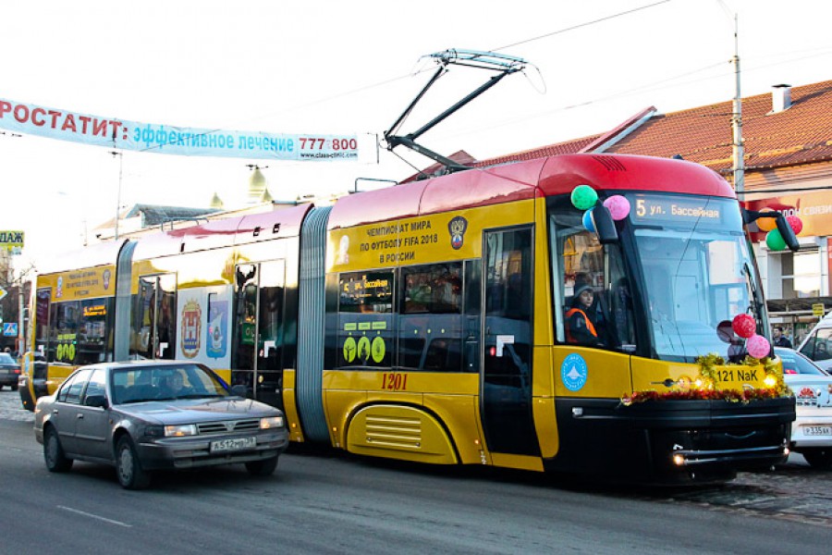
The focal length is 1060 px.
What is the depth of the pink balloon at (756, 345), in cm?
1060.9
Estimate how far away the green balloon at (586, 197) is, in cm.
1055.5
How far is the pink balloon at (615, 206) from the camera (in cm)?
1053.1
